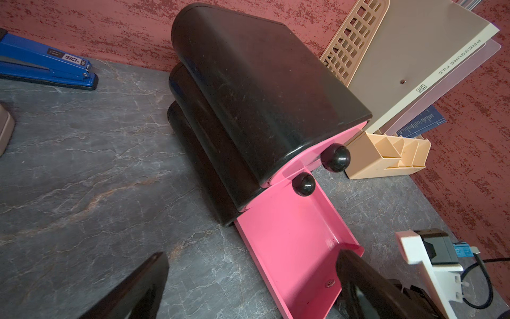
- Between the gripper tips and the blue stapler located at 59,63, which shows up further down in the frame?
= the gripper tips
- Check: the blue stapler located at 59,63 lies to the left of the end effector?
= yep
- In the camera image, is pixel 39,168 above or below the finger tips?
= above
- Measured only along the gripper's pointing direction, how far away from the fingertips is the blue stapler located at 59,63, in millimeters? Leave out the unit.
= 229
